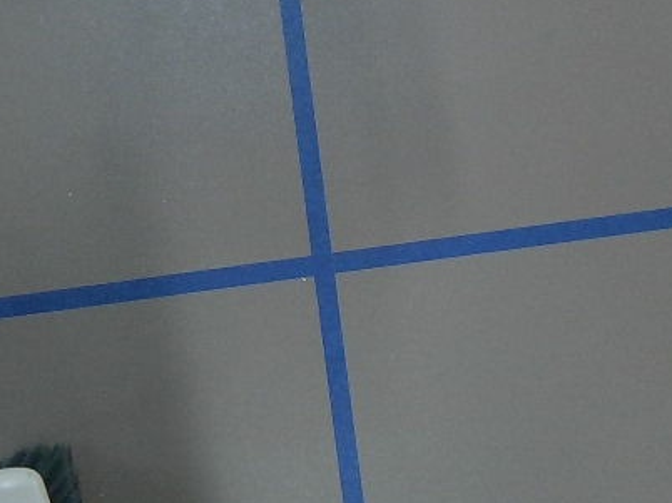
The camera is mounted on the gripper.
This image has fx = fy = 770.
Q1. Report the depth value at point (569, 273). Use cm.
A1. around 37.7 centimeters

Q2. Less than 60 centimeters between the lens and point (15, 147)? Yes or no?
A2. yes

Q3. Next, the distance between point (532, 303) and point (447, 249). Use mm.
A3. around 48 millimeters

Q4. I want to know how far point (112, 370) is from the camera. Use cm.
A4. around 36.3 centimeters

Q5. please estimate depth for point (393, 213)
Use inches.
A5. around 14.7 inches

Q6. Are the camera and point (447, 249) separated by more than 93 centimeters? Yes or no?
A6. no

